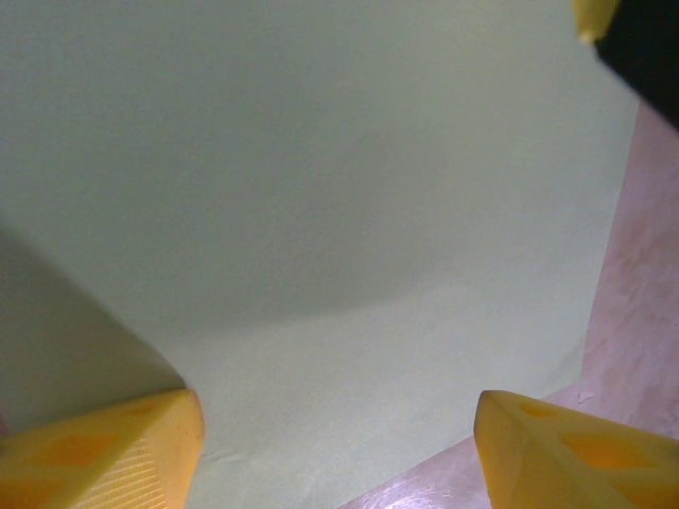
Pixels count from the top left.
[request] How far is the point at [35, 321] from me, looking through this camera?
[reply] 7.2 cm
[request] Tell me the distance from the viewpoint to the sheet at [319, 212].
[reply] 9.5 cm
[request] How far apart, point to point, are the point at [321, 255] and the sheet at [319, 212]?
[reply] 1.0 cm
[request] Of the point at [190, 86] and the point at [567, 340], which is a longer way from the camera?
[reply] the point at [567, 340]
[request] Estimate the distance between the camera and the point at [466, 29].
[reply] 10.0 cm
